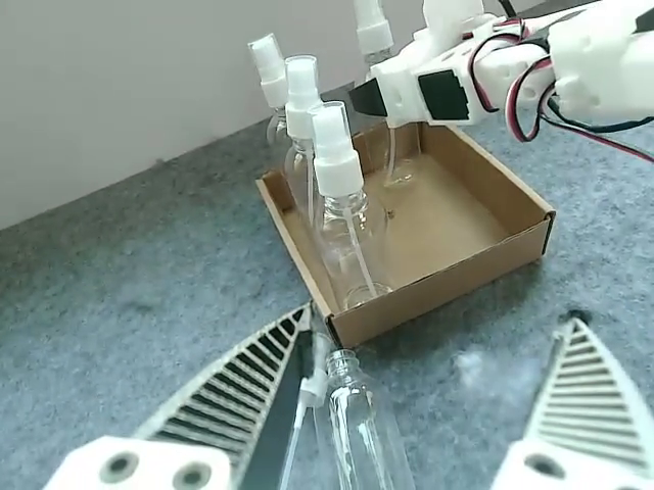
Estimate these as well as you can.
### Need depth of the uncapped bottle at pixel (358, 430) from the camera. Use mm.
Somewhere near 256 millimetres.

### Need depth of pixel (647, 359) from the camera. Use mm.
Somewhere near 246 millimetres.

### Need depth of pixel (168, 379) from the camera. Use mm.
Somewhere near 306 millimetres.

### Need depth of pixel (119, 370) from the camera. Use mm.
Somewhere near 320 millimetres.

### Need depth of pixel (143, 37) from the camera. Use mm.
Somewhere near 413 millimetres.

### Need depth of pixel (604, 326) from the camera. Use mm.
Somewhere near 264 millimetres.

